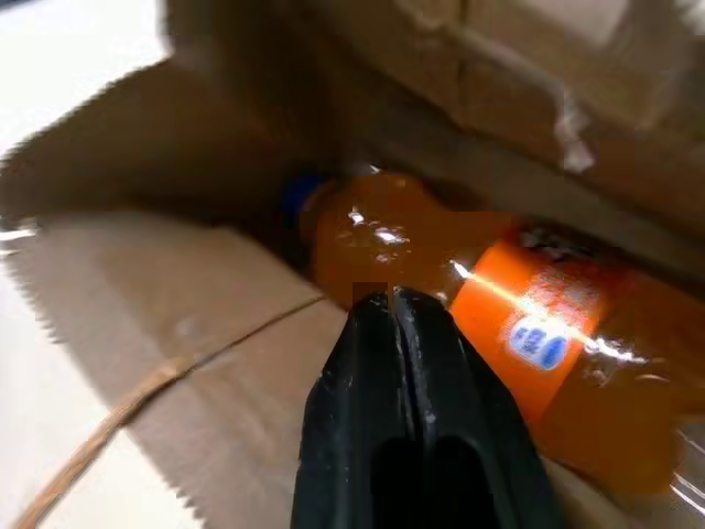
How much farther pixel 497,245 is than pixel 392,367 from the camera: 0.055 m.
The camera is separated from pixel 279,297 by 0.104 m.
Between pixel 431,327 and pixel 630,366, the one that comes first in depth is pixel 431,327.
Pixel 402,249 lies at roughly 0.121 m from the camera.
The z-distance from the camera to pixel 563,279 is 0.112 m.
